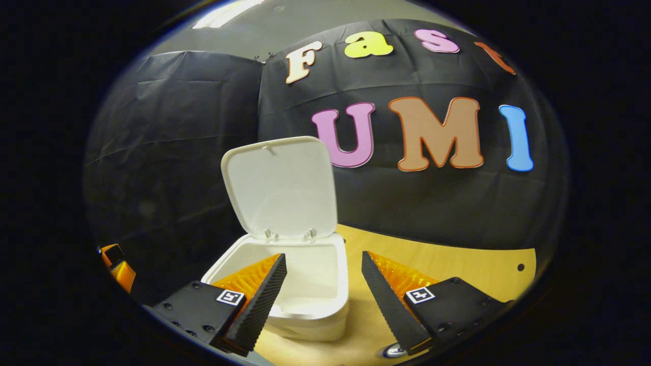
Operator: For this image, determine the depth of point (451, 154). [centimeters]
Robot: 45.9 cm
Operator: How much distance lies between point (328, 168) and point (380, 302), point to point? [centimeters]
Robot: 20.4 cm
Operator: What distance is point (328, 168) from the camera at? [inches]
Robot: 9.5 in
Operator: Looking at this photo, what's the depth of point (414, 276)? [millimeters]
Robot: 96 mm
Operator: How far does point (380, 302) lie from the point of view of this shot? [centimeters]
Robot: 9.5 cm
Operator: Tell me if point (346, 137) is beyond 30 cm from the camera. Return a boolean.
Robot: True
